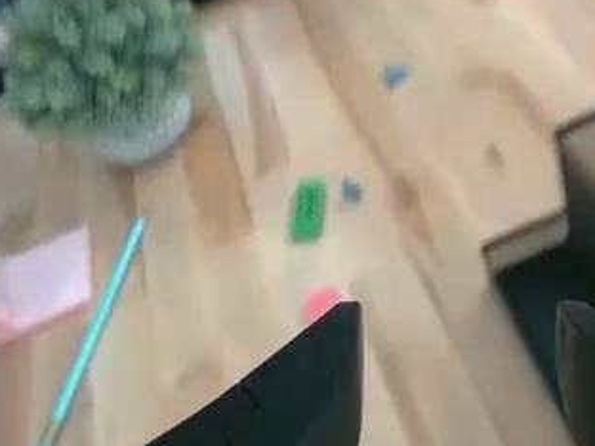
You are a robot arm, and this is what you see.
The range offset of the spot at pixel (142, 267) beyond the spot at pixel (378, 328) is 10.9 centimetres.
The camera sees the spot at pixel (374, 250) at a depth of 40.6 centimetres.
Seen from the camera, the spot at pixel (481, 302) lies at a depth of 35.2 centimetres.
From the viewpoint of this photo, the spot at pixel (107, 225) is 52.2 centimetres away.
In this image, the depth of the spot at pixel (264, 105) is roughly 54.2 centimetres.
